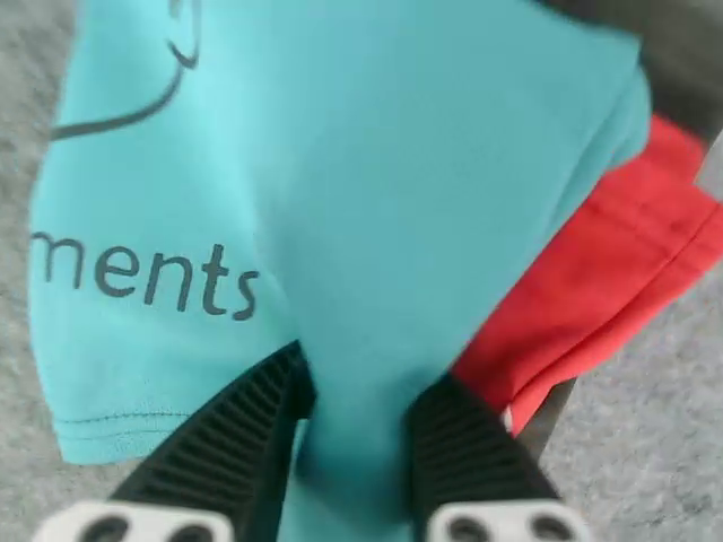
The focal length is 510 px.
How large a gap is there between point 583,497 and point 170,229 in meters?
0.205

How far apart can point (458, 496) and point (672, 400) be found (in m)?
0.172

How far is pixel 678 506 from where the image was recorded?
0.229 metres

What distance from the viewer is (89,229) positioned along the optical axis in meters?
0.150

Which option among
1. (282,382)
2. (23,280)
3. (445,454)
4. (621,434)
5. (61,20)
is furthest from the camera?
(621,434)

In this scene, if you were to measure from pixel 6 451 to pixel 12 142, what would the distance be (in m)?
0.129

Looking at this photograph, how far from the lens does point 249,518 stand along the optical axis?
7.7 cm

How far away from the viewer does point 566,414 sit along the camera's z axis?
21.4cm

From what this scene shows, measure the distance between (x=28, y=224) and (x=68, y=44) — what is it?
0.209 ft

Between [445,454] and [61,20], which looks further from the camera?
[61,20]

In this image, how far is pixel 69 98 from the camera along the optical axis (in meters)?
0.146

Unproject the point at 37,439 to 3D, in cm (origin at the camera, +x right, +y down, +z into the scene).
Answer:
(-13.9, 7.0, 21.1)

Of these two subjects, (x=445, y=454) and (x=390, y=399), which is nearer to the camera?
(x=445, y=454)

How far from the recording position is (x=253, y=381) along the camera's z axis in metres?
0.111

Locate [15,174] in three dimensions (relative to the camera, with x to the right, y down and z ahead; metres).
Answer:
(-0.124, -0.034, 0.177)

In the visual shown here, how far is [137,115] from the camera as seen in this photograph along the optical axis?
0.145 metres

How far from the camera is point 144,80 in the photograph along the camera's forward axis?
14.3cm

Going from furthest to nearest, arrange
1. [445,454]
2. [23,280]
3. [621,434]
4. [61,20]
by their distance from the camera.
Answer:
[621,434] → [23,280] → [61,20] → [445,454]

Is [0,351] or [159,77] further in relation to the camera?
[0,351]

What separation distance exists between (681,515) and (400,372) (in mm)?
194

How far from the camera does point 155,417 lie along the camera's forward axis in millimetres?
158

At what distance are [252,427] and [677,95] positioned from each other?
16.0 centimetres

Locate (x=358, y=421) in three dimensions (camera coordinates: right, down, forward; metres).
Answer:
(-0.003, 0.035, 0.119)
